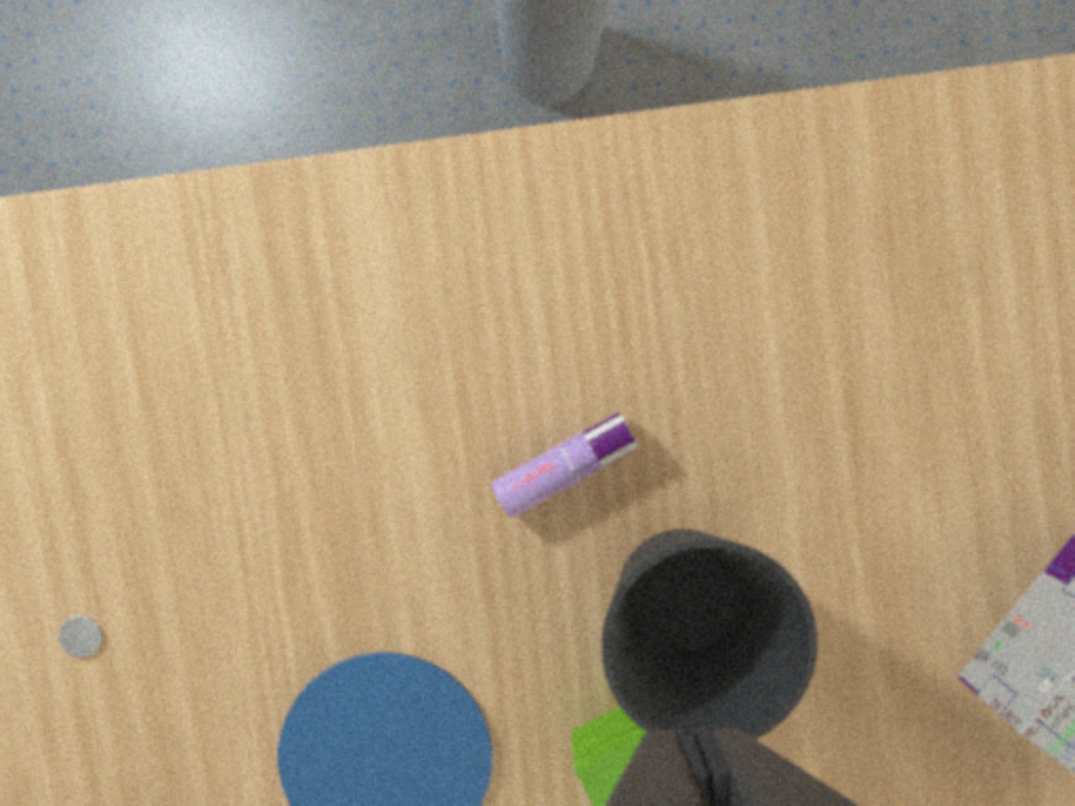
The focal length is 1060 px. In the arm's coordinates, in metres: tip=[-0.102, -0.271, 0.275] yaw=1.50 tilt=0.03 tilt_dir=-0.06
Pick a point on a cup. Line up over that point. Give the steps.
Cup: at (706, 637)
Where the gripper would land: (590, 461)
Gap right in the picture ≈ 0.052 m
Gap up in the picture ≈ -0.084 m
Picture right, in the arm's axes = (cos(yaw), sin(yaw)) = (cos(1.50), sin(1.50)) = (0.071, 0.997)
Picture up, in the arm's axes = (-sin(yaw), cos(yaw)) = (-0.997, 0.071)
Move = gap right * picture right + gap up * picture up = 0.052 * (0.071, 0.997) + (-0.084) * (-0.997, 0.071) = (0.087, 0.046) m
Goal = tip + move = (-0.102, -0.271) + (0.087, 0.046) = (-0.015, -0.225) m
Length of the move = sqrt(0.087^2 + 0.046^2) = 0.098 m
Lined up already (within 0.02 m)? 0.098 >= 0.02, so no
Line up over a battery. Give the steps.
Battery: at (563, 464)
Where the gripper would land: (590, 461)
Gap right in the picture ≈ -0.012 m
Gap up in the picture ≈ -0.001 m
Picture right, in the arm's axes = (cos(yaw), sin(yaw)) = (cos(1.50), sin(1.50)) = (0.071, 0.997)
Picture up, in the arm's axes = (-sin(yaw), cos(yaw)) = (-0.997, 0.071)
Move = gap right * picture right + gap up * picture up = -0.012 * (0.071, 0.997) + (-0.001) * (-0.997, 0.071) = (0.000, -0.012) m
Goal = tip + move = (-0.102, -0.271) + (0.000, -0.012) = (-0.102, -0.283) m
Length of the move = sqrt(0.000^2 + (-0.012)^2) = 0.012 m
Lined up already (within 0.02 m)? 0.012 < 0.02, so yes
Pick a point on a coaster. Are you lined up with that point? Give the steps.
Coaster: at (385, 737)
Where the gripper would land: (590, 461)
Gap right in the picture ≈ -0.095 m
Gap up in the picture ≈ -0.127 m
Picture right, in the arm's axes = (cos(yaw), sin(yaw)) = (cos(1.50), sin(1.50)) = (0.071, 0.997)
Picture up, in the arm's axes = (-sin(yaw), cos(yaw)) = (-0.997, 0.071)
Move = gap right * picture right + gap up * picture up = -0.095 * (0.071, 0.997) + (-0.127) * (-0.997, 0.071) = (0.120, -0.104) m
Goal = tip + move = (-0.102, -0.271) + (0.120, -0.104) = (0.018, -0.375) m
Length of the move = sqrt(0.120^2 + (-0.104)^2) = 0.159 m
Lined up (within 0.02 m)? 0.159 >= 0.02, so no
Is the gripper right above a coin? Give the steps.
Coin: at (80, 637)
Where the gripper would land: (590, 461)
Gap right in the picture ≈ -0.232 m
Gap up in the picture ≈ -0.078 m
Picture right, in the arm's axes = (cos(yaw), sin(yaw)) = (cos(1.50), sin(1.50)) = (0.071, 0.997)
Picture up, in the arm's axes = (-sin(yaw), cos(yaw)) = (-0.997, 0.071)
Move = gap right * picture right + gap up * picture up = -0.232 * (0.071, 0.997) + (-0.078) * (-0.997, 0.071) = (0.061, -0.237) m
Goal = tip + move = (-0.102, -0.271) + (0.061, -0.237) = (-0.041, -0.508) m
Length of the move = sqrt(0.061^2 + (-0.237)^2) = 0.245 m
Lined up (within 0.02 m)? 0.245 >= 0.02, so no
